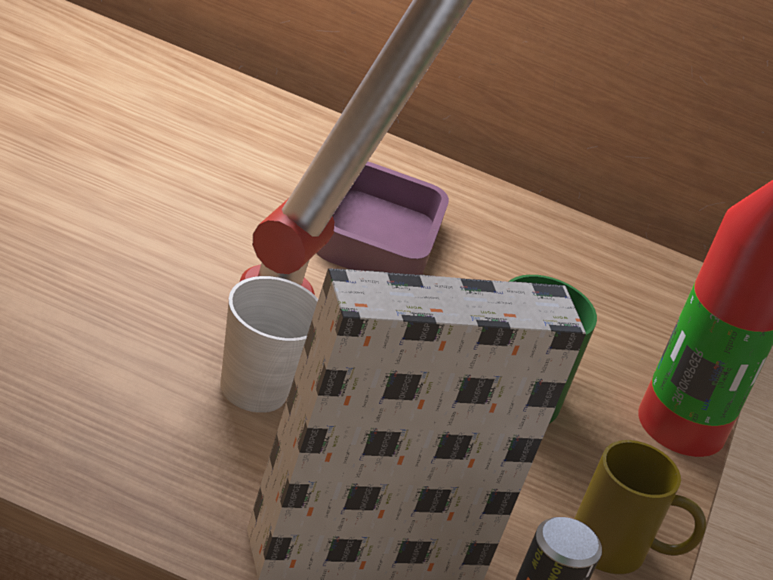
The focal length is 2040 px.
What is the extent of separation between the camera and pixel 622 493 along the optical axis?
1.704 m

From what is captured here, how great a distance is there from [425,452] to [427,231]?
53.2cm

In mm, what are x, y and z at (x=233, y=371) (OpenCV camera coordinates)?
(-133, 71, 1775)

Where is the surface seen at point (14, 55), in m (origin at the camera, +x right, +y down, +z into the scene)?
(-0.390, -0.246, 2.141)

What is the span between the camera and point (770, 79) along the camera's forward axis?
210.6cm

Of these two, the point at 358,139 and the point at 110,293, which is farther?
the point at 110,293

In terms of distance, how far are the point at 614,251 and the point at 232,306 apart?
21.55 inches

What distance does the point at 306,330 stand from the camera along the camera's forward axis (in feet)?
5.904

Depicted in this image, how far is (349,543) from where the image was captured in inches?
64.24

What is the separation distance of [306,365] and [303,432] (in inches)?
1.99

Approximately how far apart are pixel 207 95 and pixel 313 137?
123 millimetres

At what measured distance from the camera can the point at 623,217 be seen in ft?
7.362

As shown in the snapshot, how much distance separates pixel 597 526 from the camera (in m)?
1.733

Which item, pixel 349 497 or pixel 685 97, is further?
pixel 685 97

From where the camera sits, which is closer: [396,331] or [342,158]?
[396,331]

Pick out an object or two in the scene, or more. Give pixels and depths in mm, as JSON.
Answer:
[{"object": "cup", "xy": [260, 355], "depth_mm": 1746}, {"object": "tray", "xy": [386, 223], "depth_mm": 2073}]

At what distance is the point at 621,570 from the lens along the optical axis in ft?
5.751

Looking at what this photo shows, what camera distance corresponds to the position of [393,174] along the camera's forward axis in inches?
82.14
